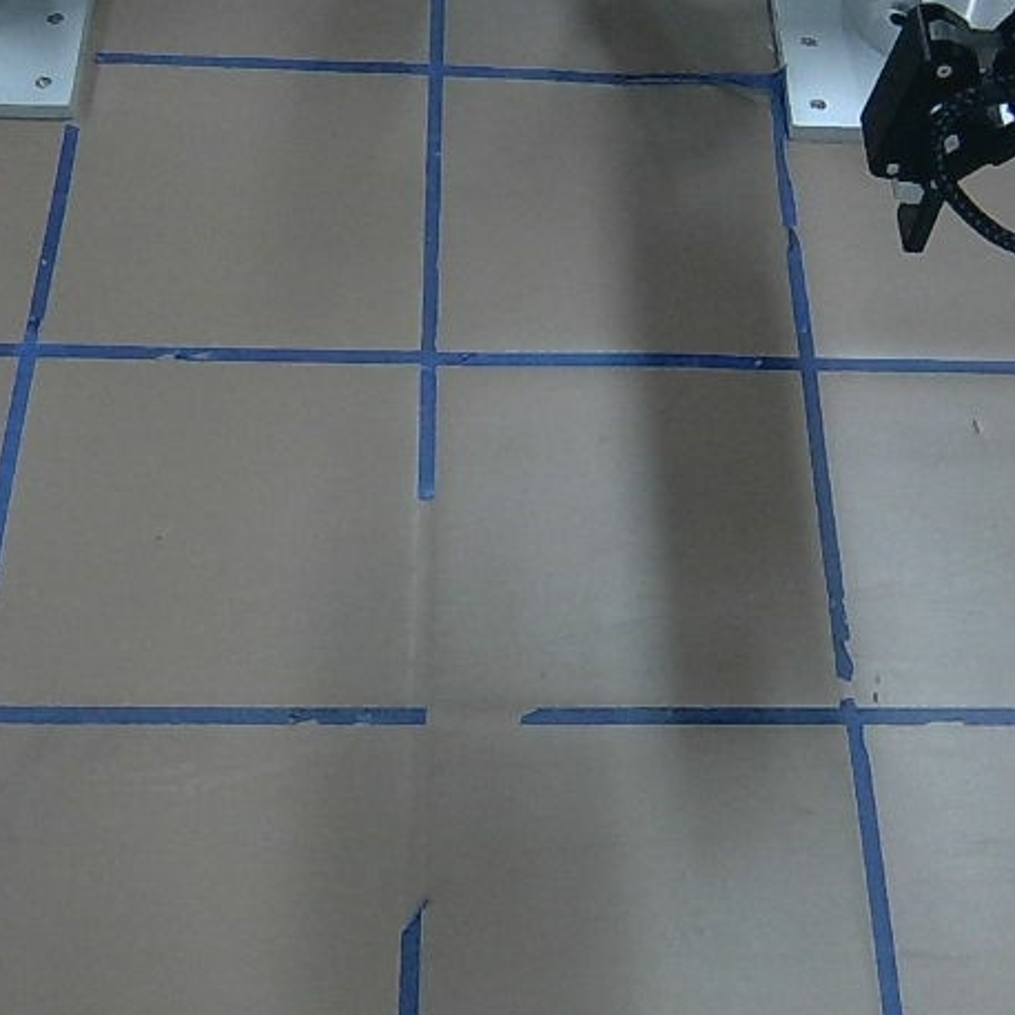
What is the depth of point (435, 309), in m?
0.99
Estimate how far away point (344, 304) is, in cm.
99.0
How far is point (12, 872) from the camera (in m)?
0.80
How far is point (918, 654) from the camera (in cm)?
88.3
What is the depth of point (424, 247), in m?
1.01
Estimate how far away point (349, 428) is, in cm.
94.6
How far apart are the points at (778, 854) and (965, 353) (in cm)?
35.7
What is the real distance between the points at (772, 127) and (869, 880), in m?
0.53
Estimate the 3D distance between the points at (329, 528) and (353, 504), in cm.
2.2
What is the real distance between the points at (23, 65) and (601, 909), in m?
0.69
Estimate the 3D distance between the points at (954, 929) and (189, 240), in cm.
62.7
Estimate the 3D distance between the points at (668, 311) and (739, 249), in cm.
7.4
